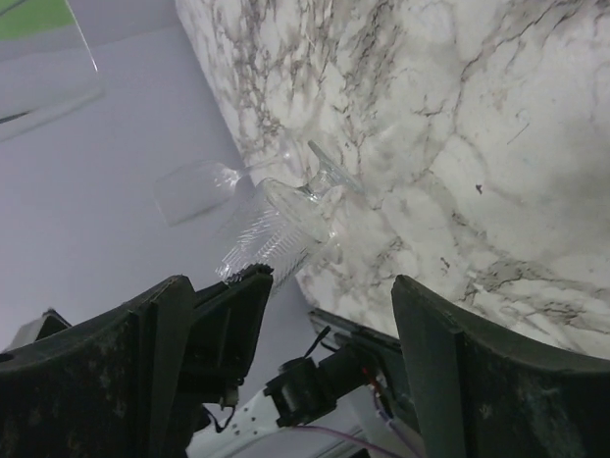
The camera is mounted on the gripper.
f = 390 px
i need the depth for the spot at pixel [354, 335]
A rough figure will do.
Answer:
23 inches
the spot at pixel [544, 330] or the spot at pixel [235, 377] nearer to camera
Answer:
The spot at pixel [544, 330]
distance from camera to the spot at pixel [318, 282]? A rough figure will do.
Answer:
27 inches
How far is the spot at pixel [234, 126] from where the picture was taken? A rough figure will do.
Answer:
31 inches
